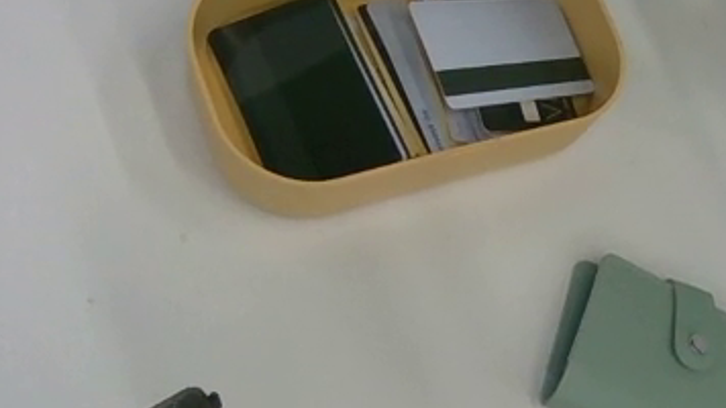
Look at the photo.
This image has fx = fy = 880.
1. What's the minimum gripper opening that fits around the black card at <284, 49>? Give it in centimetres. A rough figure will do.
Around 5 centimetres across.
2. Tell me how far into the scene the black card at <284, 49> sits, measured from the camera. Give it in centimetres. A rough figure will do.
Looks like 38 centimetres.
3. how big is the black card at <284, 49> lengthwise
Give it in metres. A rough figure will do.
Around 0.08 metres long.
